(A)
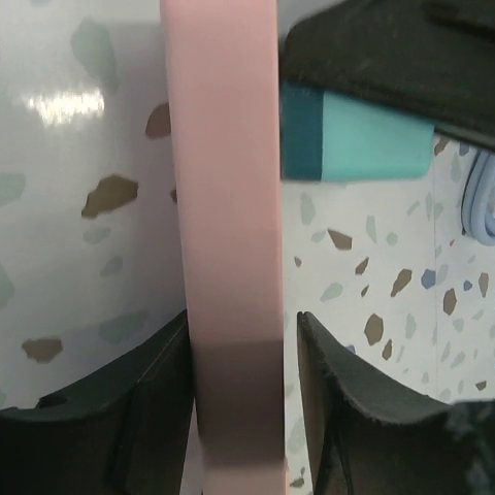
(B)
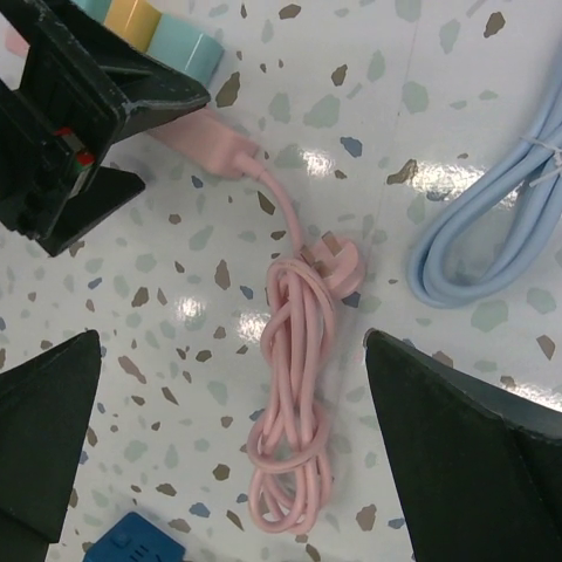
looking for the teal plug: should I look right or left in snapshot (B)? Left
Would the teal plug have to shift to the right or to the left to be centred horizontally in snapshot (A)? Left
